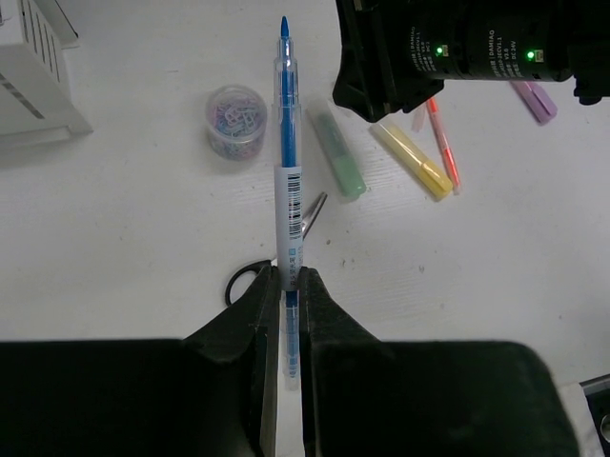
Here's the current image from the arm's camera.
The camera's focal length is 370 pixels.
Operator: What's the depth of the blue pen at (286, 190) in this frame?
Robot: 12.7 centimetres
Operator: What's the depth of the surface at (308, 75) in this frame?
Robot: 43.5 centimetres
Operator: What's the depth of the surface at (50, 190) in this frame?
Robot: 36.0 centimetres
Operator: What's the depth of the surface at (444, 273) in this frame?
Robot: 41.5 centimetres
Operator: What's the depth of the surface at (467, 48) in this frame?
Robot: 22.4 centimetres
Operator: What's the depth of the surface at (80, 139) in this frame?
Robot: 37.5 centimetres
